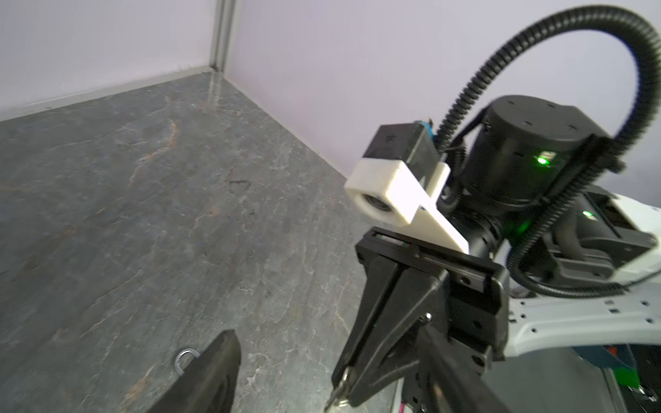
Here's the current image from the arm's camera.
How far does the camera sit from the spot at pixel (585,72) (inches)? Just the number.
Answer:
17.4
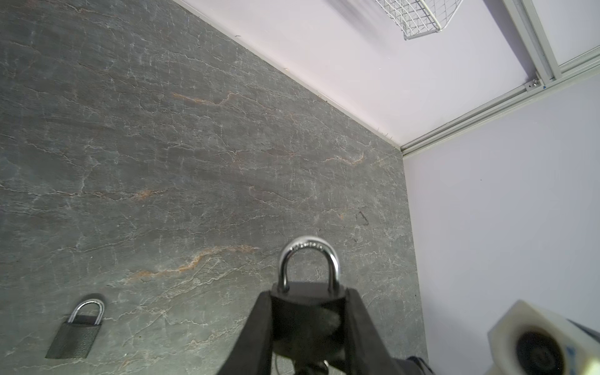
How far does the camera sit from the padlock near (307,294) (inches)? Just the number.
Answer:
3.5
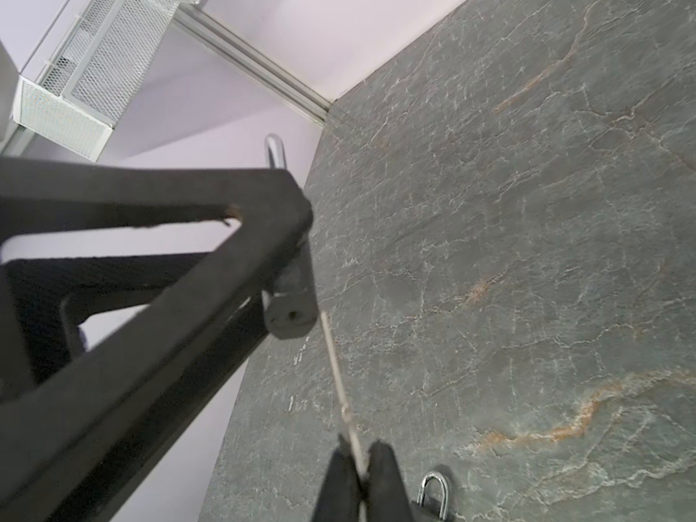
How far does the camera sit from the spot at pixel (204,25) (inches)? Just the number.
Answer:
28.2
